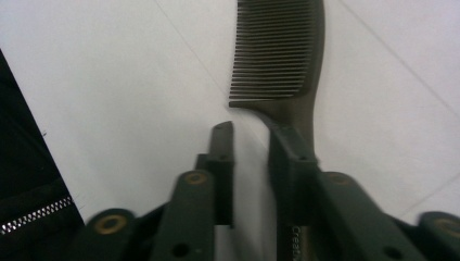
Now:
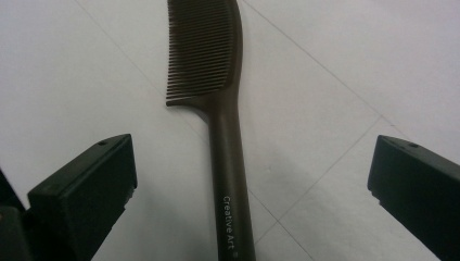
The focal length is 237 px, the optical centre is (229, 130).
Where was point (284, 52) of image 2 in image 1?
[373, 58]
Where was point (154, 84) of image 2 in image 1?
[215, 78]
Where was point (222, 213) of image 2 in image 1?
[290, 244]
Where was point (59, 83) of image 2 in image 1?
[111, 65]
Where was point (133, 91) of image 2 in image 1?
[191, 84]
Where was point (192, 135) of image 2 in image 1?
[254, 143]
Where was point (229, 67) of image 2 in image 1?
[306, 70]
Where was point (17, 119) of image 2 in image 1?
[67, 100]
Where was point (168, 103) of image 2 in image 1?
[231, 104]
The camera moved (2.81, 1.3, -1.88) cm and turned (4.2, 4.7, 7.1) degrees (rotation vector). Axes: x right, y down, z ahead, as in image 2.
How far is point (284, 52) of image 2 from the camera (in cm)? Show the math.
Same point in image 1: (373, 58)
Lens distortion: small
With the camera's turn undone = (373, 58) rotated by (-4.2, -4.7, -7.1) degrees = (337, 64)
Parallax in x = 337 - 284 = 53 px
Pixels from centre = 337 - 229 = 108 px
Depth = (focal length * move right - pixels from centre * move ahead) / parallax = (237 * 2.81 - 108 * (-1.88)) / 53 = (665.97 - (-203.04)) / 53 = 869.01 / 53 = 16.4 cm
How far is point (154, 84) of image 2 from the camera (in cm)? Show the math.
Same point in image 1: (215, 78)
Lens distortion: small
With the camera's turn undone = (215, 78) rotated by (-4.2, -4.7, -7.1) degrees = (190, 99)
Parallax in x = 190 - 154 = 36 px
Pixels from centre = 190 - 229 = -39 px
Depth = (focal length * move right - pixels from centre * move ahead) / parallax = (237 * 2.81 - (-39) * (-1.88)) / 36 = (665.97 - 73.32) / 36 = 592.65 / 36 = 16.5 cm
